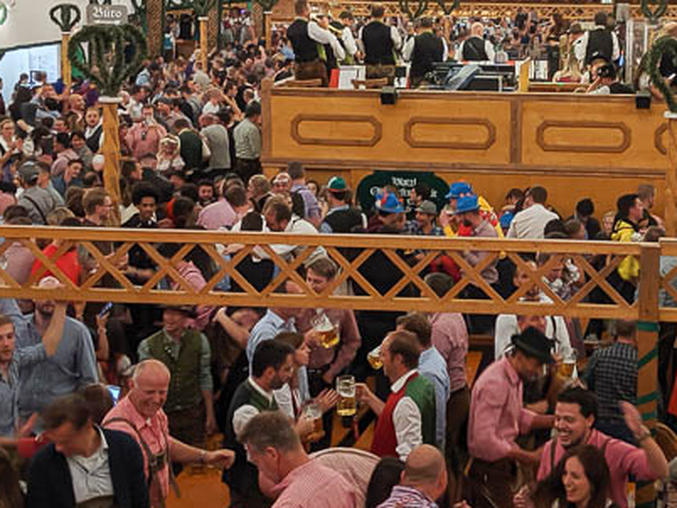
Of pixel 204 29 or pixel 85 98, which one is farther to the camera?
pixel 204 29

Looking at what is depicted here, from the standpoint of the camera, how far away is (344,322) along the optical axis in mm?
6952

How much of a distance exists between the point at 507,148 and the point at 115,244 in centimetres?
617

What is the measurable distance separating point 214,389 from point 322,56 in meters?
6.54

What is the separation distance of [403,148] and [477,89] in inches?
36.1

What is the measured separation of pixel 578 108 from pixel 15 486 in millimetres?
8180

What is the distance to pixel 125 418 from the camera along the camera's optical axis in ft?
16.5

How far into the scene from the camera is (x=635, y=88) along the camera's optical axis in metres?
11.9

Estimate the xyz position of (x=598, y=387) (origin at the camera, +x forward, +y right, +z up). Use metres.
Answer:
(5.84, 1.20, -0.62)

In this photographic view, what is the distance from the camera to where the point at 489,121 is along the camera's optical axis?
11.9 m

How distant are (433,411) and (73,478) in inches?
61.2

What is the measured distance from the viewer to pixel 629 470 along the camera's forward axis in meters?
4.80

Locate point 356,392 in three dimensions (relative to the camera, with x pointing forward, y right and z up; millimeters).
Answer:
(5740, 85, -612)

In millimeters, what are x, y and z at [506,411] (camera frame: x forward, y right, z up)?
(5495, 722, -675)

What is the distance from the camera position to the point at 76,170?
10.3 meters

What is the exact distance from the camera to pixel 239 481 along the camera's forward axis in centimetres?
564

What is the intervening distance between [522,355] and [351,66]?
7.58 metres

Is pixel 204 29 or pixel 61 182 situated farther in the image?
pixel 204 29

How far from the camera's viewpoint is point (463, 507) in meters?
4.47

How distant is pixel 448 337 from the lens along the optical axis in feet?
21.0

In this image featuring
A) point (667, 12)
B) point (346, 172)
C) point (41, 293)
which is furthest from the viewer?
point (667, 12)

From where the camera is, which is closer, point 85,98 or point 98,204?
point 98,204

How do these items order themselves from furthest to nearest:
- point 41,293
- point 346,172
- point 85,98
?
point 85,98 > point 346,172 > point 41,293
